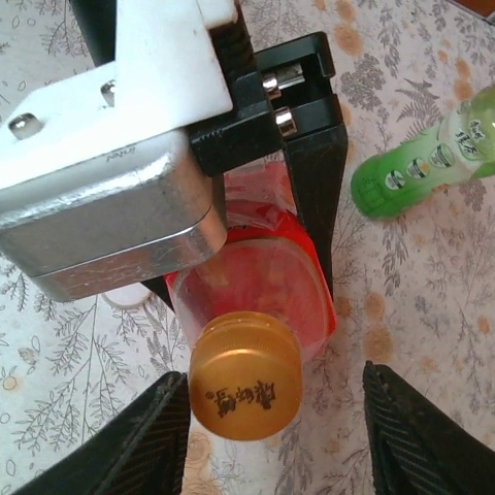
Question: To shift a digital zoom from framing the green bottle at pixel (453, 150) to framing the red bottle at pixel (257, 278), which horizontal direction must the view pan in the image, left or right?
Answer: left

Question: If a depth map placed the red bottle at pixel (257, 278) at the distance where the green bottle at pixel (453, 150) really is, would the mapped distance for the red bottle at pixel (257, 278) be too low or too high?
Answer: too high

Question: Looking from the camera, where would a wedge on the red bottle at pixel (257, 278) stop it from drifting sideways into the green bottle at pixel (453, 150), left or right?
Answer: right

